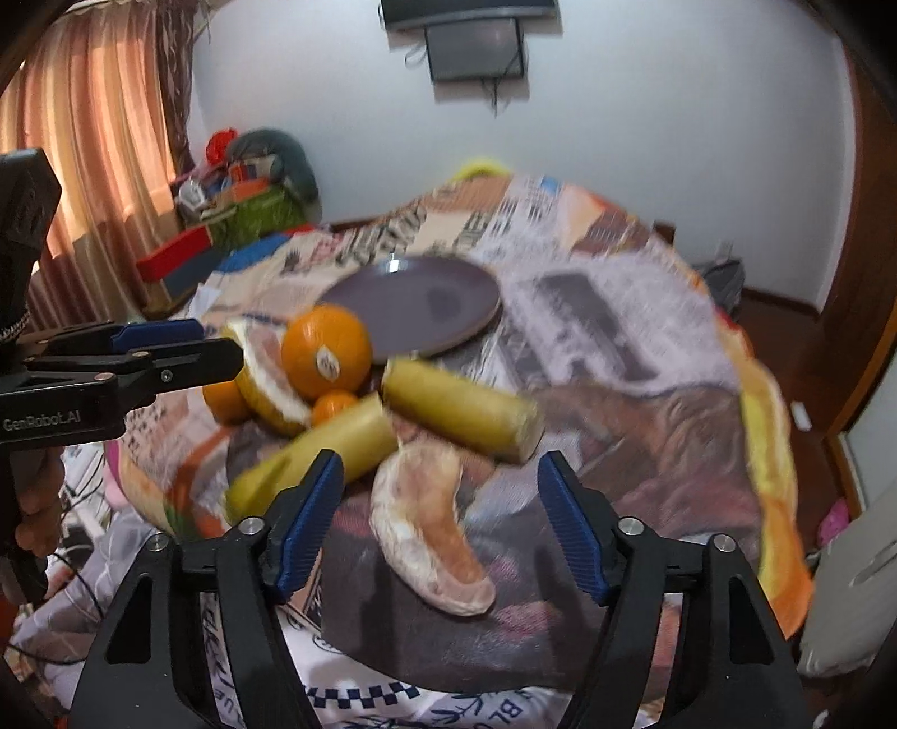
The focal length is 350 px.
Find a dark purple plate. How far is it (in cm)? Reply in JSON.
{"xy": [419, 304], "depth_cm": 34.9}
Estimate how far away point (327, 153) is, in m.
1.467
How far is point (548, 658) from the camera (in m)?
0.109
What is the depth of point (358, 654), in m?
0.123
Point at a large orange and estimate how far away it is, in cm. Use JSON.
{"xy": [325, 350], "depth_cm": 21.6}
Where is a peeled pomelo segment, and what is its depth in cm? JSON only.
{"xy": [263, 383], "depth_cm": 21.4}
